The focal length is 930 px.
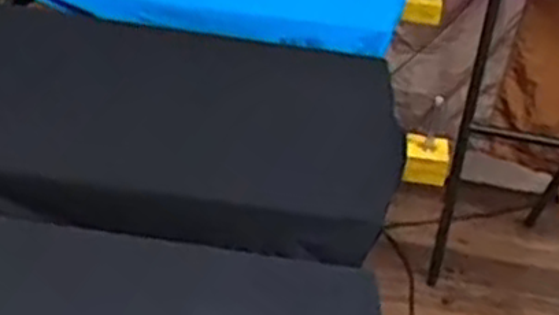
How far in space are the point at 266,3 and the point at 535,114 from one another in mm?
1050

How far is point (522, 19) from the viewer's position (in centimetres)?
208.6

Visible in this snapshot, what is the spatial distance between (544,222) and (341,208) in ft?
5.255

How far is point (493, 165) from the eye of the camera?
2490 mm

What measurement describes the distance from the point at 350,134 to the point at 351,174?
0.076 meters

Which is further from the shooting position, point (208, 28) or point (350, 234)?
point (208, 28)

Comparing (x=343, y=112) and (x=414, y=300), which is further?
(x=414, y=300)

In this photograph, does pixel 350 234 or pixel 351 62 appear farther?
pixel 351 62

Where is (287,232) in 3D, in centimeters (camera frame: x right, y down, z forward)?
(0.9, 8.9, 112.0)

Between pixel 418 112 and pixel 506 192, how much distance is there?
0.540m

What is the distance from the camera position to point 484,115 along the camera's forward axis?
88.28 inches

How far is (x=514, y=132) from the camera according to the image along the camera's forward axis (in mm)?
2214

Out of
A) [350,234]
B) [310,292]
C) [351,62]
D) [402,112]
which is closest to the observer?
[310,292]

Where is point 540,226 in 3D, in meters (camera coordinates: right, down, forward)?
(0.718, 0.191, 2.543)

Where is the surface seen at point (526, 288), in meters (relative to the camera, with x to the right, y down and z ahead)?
(0.618, 0.327, 2.317)

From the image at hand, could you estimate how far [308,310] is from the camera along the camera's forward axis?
945mm

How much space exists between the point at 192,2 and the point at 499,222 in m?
1.323

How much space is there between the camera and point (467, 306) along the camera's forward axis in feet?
7.332

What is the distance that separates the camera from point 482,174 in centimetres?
255.5

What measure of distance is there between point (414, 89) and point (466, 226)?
47.8 cm

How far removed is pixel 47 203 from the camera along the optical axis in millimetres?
1151

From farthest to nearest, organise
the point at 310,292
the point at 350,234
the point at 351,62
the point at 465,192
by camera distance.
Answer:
the point at 465,192 > the point at 351,62 > the point at 350,234 > the point at 310,292

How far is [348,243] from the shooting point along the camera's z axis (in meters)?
1.098
